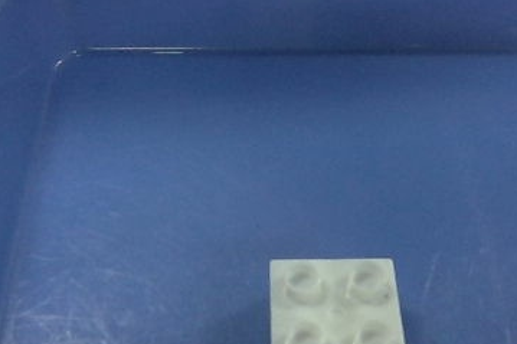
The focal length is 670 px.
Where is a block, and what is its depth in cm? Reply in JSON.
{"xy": [334, 308], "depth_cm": 16.5}
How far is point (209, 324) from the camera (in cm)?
18.3
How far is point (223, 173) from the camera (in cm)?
21.3
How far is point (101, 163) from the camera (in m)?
0.214
